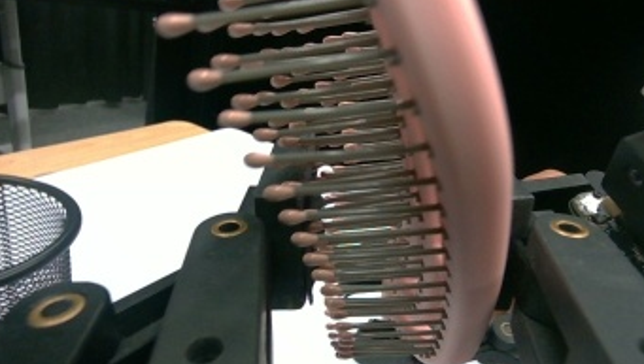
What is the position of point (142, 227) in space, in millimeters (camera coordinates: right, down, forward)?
(-153, 39, 361)

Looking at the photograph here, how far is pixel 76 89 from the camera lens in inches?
84.28

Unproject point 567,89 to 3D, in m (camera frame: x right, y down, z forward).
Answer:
(0.595, -0.224, 0.951)

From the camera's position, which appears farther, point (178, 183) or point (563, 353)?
point (178, 183)

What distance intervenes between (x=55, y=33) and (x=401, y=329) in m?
2.360

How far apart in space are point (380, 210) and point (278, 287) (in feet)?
0.093

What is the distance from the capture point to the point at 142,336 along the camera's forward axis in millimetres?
67

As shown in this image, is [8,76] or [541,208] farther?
[8,76]

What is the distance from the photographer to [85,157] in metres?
0.482

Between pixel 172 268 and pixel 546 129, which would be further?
pixel 546 129

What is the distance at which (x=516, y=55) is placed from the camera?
39.19 inches

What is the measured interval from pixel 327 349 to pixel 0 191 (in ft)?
0.673

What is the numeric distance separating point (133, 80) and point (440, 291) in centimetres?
260.5

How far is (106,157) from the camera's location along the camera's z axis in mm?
491

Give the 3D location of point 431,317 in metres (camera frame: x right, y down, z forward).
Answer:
(0.023, 0.028, 0.084)

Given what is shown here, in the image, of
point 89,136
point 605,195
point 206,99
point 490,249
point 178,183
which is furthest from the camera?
point 89,136

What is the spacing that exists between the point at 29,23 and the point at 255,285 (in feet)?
7.581

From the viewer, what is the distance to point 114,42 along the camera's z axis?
7.184ft

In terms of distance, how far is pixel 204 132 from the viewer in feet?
2.047

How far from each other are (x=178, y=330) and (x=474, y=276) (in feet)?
0.160

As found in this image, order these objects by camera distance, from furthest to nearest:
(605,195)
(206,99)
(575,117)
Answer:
(206,99) → (575,117) → (605,195)

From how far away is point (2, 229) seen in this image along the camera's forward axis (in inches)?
8.46

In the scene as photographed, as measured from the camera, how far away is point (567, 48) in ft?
3.059
